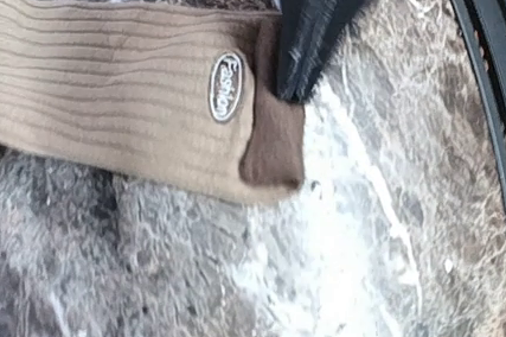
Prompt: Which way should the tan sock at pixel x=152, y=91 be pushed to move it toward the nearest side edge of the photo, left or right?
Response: Left.

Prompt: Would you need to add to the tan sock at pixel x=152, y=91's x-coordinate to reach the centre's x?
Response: Yes.

